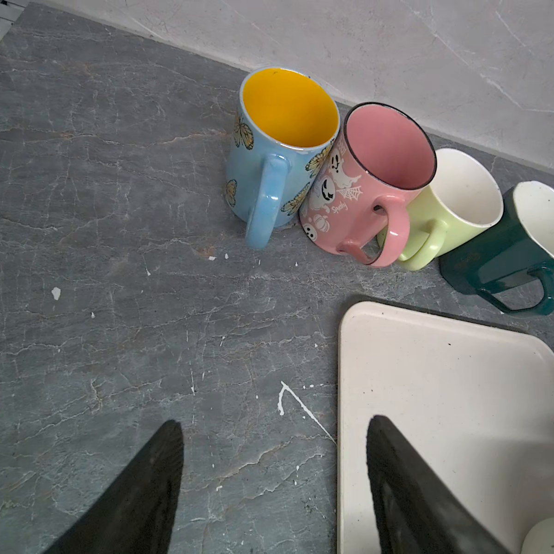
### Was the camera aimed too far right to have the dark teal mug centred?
no

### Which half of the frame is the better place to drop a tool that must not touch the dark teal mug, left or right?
left

